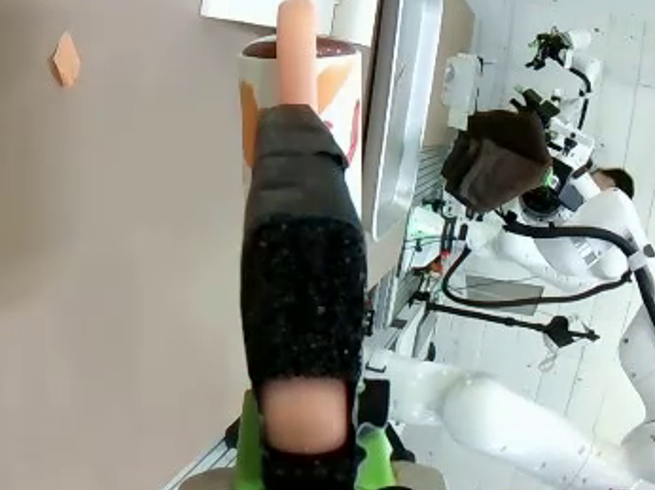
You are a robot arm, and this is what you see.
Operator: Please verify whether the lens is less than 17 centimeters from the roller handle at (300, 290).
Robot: Yes.
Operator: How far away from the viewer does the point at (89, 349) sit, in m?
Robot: 0.353 meters.
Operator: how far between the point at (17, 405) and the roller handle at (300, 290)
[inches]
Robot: 10.3 inches.
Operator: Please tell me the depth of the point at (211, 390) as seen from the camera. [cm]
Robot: 53.1 centimeters.
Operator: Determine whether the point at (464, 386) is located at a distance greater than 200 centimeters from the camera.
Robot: No.
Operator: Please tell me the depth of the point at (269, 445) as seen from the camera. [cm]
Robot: 10.5 centimeters.
